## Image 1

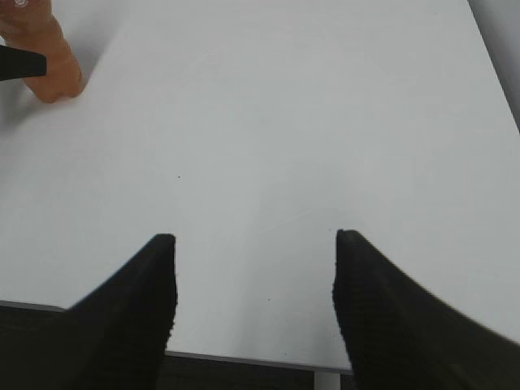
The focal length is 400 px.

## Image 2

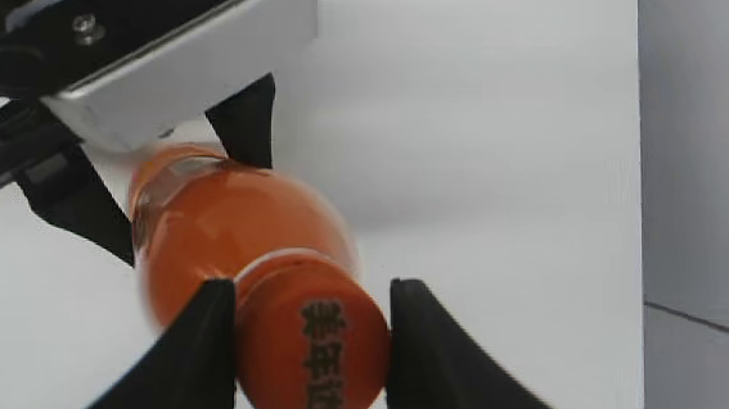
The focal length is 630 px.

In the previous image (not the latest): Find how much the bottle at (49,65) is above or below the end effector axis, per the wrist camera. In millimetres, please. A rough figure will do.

8 up

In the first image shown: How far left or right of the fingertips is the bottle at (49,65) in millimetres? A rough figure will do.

212 left

